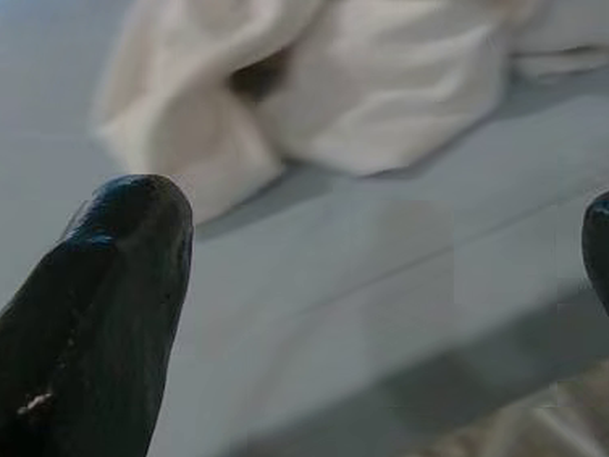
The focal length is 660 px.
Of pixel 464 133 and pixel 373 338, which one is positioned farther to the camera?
pixel 464 133

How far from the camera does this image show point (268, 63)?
0.840 feet

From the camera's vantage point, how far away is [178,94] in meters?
0.23

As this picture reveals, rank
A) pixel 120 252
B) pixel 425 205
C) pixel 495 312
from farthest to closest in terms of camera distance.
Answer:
pixel 425 205, pixel 495 312, pixel 120 252

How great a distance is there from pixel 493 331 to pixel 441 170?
0.233ft

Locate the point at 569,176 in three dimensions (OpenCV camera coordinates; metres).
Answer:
(0.086, -0.017, 0.205)

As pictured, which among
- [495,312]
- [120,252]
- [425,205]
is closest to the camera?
[120,252]

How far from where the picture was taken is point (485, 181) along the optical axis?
21.4 centimetres

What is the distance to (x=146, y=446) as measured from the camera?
0.284ft

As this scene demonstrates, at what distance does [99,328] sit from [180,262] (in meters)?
0.03

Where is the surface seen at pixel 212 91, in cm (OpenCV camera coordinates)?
(-3.2, -4.9, 23.2)

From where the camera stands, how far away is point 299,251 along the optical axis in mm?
212

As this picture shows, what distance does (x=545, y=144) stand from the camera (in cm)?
22.0

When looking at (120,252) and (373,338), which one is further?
(373,338)

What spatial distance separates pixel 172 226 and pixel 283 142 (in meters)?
0.16

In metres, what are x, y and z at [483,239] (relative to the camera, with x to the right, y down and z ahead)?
(0.054, 0.003, 0.195)

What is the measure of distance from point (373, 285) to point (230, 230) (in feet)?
0.19

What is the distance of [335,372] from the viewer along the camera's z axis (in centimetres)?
17.4

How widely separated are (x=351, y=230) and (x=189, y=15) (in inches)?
4.14

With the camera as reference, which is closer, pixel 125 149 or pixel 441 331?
pixel 441 331

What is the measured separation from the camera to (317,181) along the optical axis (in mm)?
237

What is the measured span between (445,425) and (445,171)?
8.4 cm

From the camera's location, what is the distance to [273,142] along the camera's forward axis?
24.7cm
